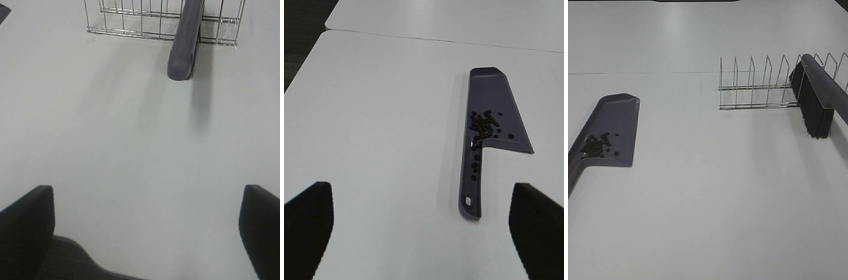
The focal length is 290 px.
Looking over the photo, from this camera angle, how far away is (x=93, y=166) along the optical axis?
1.313 ft

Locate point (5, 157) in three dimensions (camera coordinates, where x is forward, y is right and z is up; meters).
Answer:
(0.413, -0.185, -0.024)

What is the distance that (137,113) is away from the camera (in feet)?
1.494

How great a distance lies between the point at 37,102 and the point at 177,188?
0.264 meters

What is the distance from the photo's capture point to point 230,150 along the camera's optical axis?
1.345ft

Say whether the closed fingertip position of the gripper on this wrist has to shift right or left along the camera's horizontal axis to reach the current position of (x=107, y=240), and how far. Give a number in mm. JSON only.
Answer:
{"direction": "left", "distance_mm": 41}

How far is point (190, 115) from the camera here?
450 millimetres

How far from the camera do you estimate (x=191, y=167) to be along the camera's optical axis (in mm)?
395

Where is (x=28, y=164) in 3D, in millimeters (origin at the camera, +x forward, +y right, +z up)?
(406, -152, -33)

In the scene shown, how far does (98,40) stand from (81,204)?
1.127ft

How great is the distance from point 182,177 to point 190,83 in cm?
18.3

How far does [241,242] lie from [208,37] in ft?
1.284

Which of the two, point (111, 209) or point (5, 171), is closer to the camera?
point (111, 209)

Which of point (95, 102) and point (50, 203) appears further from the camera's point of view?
point (95, 102)

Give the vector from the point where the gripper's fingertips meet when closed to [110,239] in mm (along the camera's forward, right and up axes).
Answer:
(222, -37, -87)

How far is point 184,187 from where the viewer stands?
1.240ft

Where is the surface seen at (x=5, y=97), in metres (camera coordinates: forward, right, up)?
(0.483, -0.218, 0.070)

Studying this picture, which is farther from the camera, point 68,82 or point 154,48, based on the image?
point 154,48

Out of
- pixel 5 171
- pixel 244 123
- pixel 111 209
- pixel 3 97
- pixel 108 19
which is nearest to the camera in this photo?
pixel 111 209

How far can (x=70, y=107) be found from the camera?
465mm

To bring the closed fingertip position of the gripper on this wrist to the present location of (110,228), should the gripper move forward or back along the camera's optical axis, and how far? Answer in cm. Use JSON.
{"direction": "forward", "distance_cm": 22.9}

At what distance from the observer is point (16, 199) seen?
0.376m

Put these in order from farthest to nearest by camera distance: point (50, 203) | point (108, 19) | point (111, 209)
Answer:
1. point (108, 19)
2. point (111, 209)
3. point (50, 203)

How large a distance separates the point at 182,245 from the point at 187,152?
0.420 ft

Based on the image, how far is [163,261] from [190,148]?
6.08 inches

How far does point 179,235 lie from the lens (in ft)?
1.124

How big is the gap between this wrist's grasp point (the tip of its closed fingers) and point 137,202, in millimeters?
252
